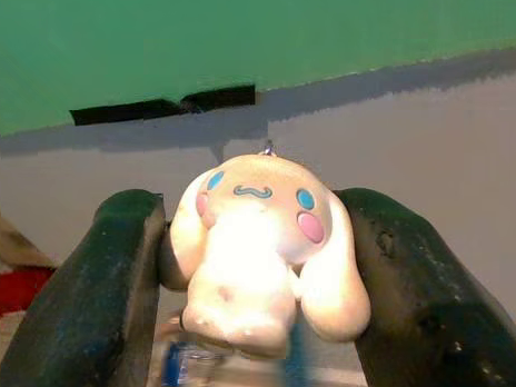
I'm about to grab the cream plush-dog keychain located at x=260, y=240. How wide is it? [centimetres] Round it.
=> 4 centimetres
